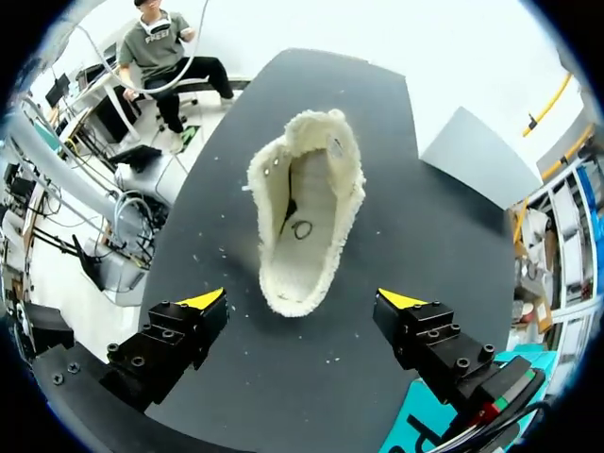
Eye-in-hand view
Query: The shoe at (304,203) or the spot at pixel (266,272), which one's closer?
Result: spot at pixel (266,272)
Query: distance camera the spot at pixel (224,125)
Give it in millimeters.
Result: 303
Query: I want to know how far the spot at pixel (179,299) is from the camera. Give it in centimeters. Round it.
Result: 20
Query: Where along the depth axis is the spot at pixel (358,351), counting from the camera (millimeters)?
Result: 196
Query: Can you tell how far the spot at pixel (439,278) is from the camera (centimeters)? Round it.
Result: 23
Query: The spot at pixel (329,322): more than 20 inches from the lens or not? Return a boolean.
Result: false
